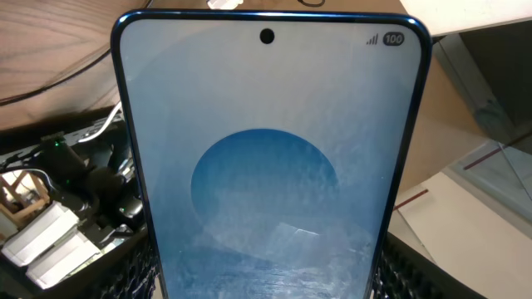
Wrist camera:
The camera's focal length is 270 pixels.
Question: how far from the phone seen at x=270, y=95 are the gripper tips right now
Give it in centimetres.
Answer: The phone seen at x=270, y=95 is 6 centimetres away.

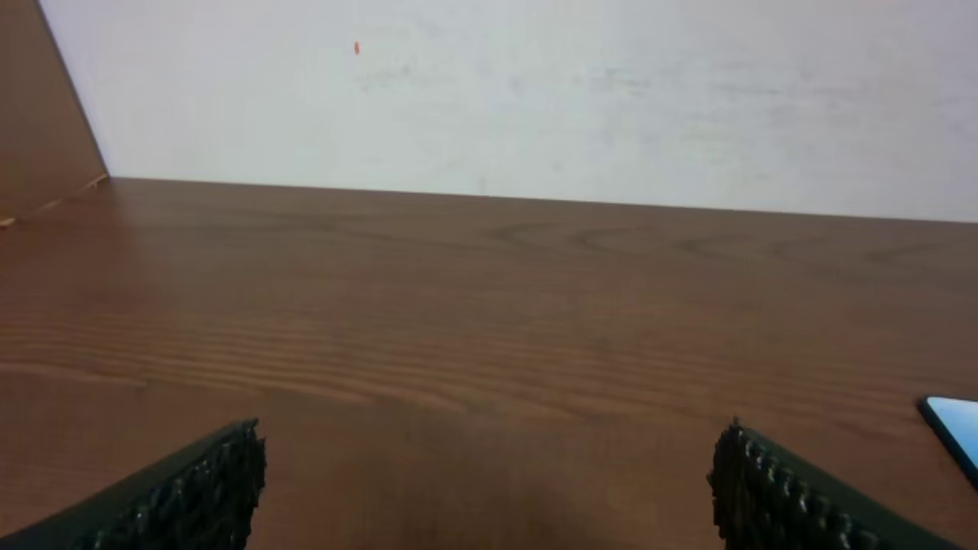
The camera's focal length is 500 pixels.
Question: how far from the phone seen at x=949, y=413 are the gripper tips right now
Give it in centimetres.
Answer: The phone seen at x=949, y=413 is 37 centimetres away.

